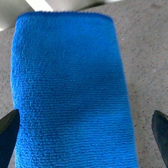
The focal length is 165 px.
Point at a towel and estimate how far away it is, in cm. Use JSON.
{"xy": [69, 104], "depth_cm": 13.6}
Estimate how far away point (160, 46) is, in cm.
26.1
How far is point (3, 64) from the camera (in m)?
0.357
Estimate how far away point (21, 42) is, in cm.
14.3
